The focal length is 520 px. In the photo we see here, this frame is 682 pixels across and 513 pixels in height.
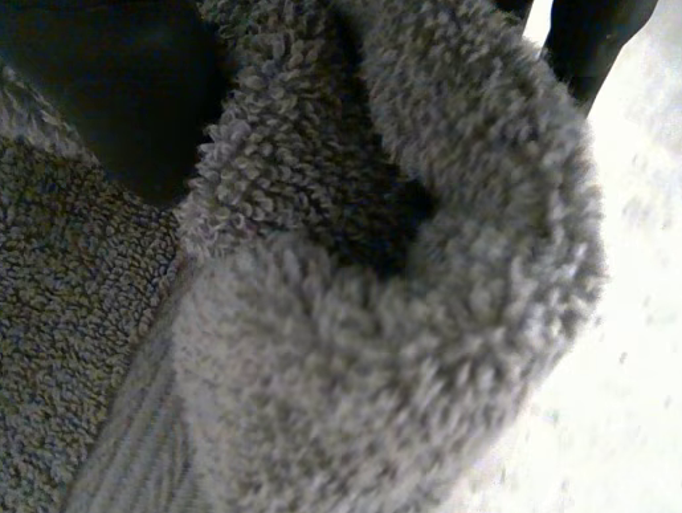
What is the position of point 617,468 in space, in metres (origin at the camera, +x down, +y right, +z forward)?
(0.190, 0.248, 0.470)

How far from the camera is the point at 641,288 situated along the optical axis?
21.12 inches

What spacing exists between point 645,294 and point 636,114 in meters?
0.218

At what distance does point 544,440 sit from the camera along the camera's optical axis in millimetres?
458

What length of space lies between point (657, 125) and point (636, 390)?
1.034 ft

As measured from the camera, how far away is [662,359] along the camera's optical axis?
518mm

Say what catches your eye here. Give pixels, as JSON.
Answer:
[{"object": "looped grey terry towel", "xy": [383, 325]}]

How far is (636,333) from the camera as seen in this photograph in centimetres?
51.9

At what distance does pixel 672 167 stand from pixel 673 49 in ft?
0.554

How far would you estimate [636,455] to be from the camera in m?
0.478

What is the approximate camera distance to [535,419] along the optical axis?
460mm

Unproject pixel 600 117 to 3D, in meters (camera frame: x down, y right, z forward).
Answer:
(-0.159, 0.296, 0.590)

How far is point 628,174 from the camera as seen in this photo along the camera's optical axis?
57.6 cm

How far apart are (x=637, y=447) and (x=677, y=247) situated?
0.224m

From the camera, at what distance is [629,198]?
567 mm
